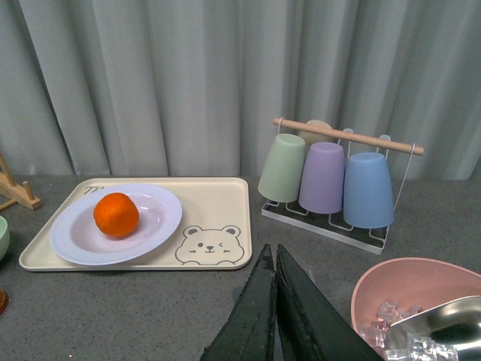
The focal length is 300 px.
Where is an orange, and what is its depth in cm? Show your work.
Position in the image: (116, 213)
Endpoints: (100, 199), (132, 231)
Size in the image = √((132 − 100)² + (231 − 199)²) = 45 px
Actual size ≈ 7.7 cm
Depth = focal length × actual size / size in the image = 300 × 7.7 / 45 = 51.3 cm
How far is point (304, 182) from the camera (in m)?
0.524
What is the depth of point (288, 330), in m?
0.079
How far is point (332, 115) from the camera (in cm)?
67.1
